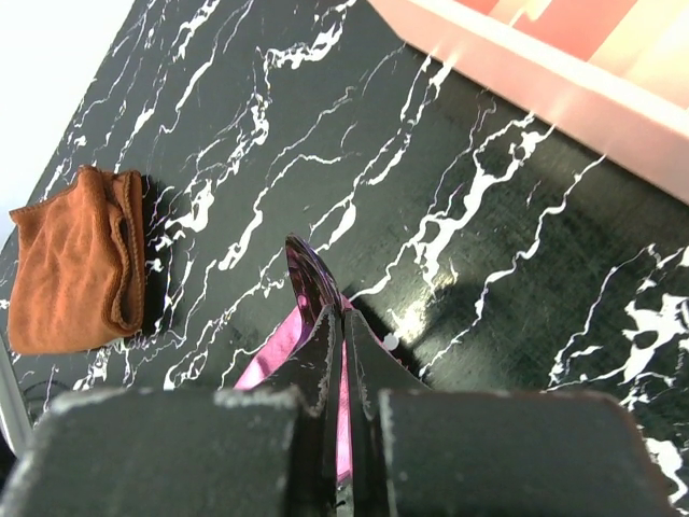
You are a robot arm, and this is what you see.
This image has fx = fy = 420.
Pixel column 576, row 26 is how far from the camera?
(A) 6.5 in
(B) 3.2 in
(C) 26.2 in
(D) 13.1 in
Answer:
A
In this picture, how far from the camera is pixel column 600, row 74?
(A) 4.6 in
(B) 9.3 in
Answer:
A
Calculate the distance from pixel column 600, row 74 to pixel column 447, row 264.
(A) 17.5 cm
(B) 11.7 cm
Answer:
B
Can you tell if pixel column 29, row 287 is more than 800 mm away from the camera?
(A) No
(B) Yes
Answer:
A
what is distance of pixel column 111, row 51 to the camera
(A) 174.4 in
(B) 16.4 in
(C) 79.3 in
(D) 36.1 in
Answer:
B
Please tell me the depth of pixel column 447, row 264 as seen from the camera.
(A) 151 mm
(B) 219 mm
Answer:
B
